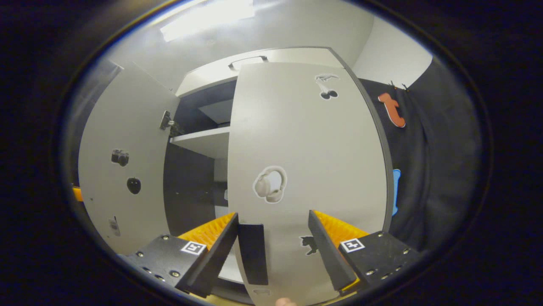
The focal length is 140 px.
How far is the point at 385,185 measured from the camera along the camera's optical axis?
160mm

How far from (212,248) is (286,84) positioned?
283 millimetres

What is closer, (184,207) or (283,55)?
(283,55)

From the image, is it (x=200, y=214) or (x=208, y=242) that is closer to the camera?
(x=208, y=242)

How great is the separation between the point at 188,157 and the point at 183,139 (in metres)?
0.102

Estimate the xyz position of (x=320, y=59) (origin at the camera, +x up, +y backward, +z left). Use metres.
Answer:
(0.282, -0.248, -0.125)

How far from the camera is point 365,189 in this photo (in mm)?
164

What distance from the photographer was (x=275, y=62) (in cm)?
24.3

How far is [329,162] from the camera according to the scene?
18.1 centimetres

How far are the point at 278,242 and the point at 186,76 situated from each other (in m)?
0.584

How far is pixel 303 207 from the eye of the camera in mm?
169

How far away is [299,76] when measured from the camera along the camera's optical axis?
226mm

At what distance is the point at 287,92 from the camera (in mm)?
216

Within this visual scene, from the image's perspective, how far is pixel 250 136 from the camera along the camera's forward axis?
200mm

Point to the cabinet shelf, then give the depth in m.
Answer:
(203, 142), 0.343 m

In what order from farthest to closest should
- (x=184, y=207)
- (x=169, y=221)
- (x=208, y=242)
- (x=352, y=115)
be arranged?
(x=184, y=207) > (x=169, y=221) > (x=352, y=115) > (x=208, y=242)

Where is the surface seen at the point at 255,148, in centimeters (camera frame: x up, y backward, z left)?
(1.2, -19.5, 2.3)

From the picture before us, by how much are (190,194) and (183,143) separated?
19.4cm
